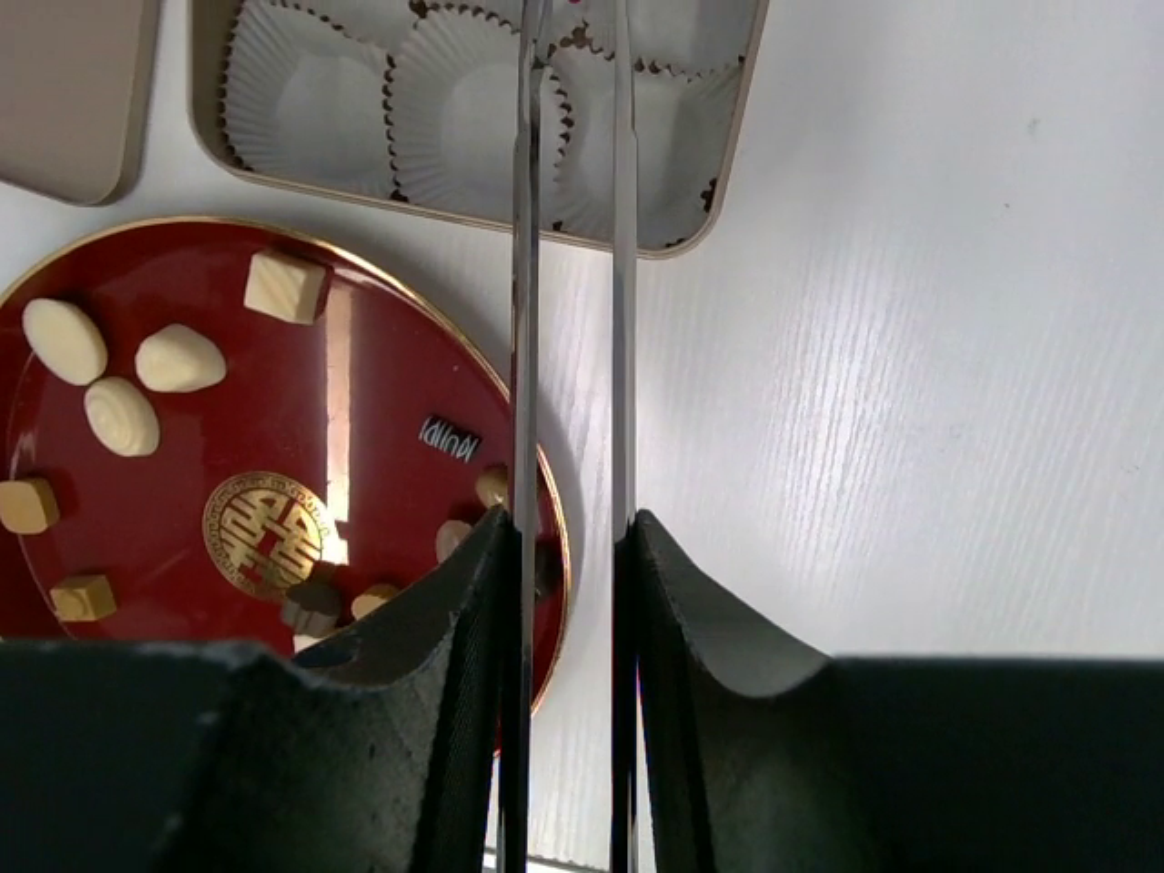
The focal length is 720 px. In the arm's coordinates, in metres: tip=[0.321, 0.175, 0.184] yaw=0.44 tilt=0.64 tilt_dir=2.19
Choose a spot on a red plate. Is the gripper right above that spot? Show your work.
Red plate: at (293, 464)
Where the gripper would land: (626, 394)
Offset right in the picture ≈ -0.156 m
Offset up in the picture ≈ -0.040 m
Picture right, in the arm's axes = (cos(yaw), sin(yaw)) = (cos(0.44), sin(0.44)) = (0.905, 0.426)
Picture up, in the arm's axes = (-sin(yaw), cos(yaw)) = (-0.426, 0.905)
Move = offset right × picture right + offset up × picture up = -0.156 × (0.905, 0.426) + (-0.040) × (-0.426, 0.905) = (-0.124, -0.103) m
Goal = tip + move = (0.321, 0.175) + (-0.124, -0.103) = (0.197, 0.072) m
Distance to move = √((-0.124)² + (-0.103)²) = 0.161 m
Lined up (within 0.02 m)? 0.161 ≥ 0.02, so no
